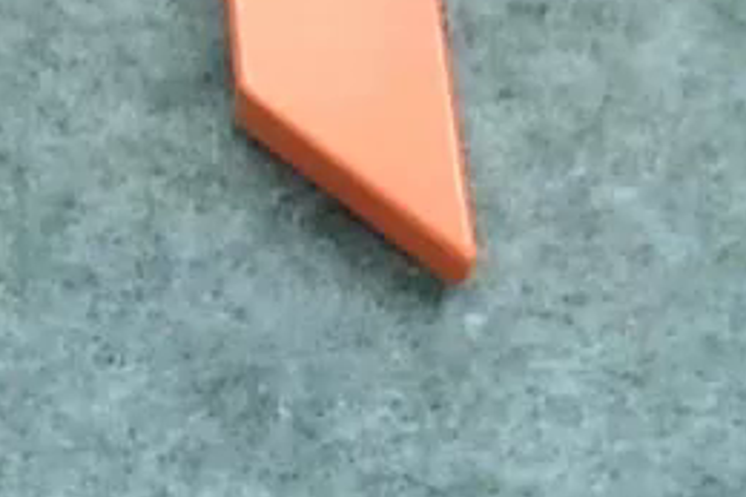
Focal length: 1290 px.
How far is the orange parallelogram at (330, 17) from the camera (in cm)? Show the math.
True span: about 2.5 cm
Endpoints: (230, 32), (440, 2)
Apparent span = sqrt((440 - 230)^2 + (32 - 2)^2) = 212 px
Distance from the camera = focal length * true span / apparent span = 1290 * 2.5 / 212 = 15.2 cm
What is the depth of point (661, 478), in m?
0.147
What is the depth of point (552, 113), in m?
0.160
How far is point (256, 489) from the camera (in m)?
0.148
